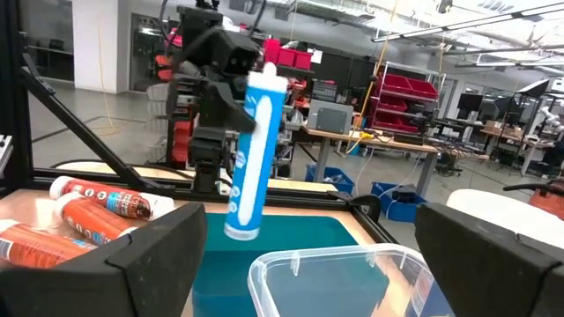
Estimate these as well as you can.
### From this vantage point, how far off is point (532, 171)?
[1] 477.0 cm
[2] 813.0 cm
1

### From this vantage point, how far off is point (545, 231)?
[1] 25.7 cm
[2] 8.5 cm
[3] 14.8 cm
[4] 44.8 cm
1

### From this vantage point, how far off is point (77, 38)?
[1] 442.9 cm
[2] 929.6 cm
1

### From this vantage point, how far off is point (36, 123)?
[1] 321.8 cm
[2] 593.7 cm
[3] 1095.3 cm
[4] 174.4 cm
1

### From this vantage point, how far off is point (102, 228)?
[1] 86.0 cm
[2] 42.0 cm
2

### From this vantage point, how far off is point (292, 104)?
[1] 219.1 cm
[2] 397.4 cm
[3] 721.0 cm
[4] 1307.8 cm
1

